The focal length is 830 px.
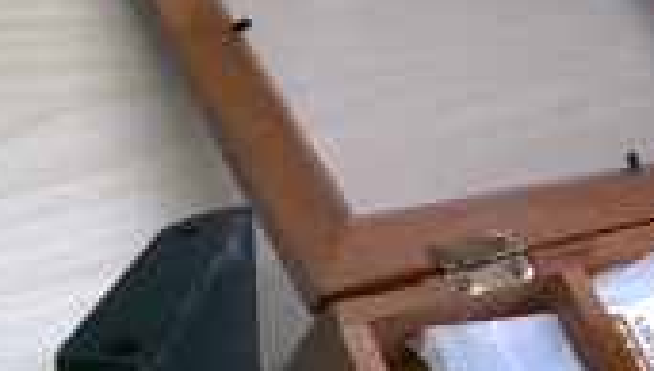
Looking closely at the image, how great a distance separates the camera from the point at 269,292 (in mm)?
234

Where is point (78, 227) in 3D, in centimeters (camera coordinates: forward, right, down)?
(22.8, -6.5, 1.1)

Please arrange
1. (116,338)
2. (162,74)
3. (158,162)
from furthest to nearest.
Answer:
(162,74) → (158,162) → (116,338)

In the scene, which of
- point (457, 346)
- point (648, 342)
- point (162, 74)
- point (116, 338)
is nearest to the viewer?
point (116, 338)

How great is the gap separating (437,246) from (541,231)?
0.031 metres

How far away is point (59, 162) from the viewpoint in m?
0.238

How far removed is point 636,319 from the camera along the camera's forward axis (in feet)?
0.721

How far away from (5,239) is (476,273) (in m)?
0.119

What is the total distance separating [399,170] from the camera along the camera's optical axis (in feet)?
0.812

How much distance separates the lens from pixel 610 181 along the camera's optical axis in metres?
0.232

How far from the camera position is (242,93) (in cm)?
22.4

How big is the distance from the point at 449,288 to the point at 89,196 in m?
0.105

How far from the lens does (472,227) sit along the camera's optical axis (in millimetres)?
205

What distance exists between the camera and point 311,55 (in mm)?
270

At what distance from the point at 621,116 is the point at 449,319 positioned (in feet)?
0.481

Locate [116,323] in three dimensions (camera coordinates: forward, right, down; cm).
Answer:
(7.7, -1.9, 1.2)

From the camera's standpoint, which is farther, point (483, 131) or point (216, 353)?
point (483, 131)

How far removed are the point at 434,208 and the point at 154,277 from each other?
0.131 meters

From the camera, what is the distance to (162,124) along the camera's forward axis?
257 mm

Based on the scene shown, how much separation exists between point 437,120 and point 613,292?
0.271 ft

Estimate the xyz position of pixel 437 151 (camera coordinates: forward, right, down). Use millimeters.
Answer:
(260, 35, -11)

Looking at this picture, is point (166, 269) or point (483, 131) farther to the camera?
point (483, 131)

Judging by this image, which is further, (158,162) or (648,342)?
(158,162)
